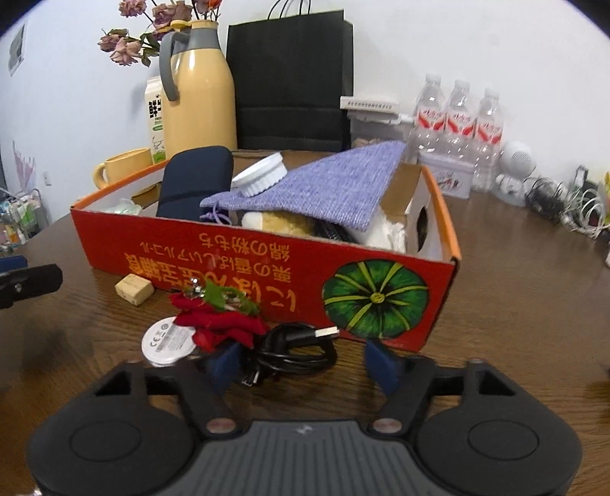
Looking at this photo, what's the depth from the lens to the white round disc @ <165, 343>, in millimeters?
Around 149 mm.

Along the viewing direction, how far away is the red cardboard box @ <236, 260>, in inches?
Around 6.4 in.

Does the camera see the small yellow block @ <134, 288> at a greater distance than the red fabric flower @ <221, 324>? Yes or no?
Yes.

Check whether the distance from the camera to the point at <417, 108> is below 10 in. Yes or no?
No.

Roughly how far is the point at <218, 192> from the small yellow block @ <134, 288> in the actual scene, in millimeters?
Around 108 mm.

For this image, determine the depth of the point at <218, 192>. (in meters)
Around 0.231 m.

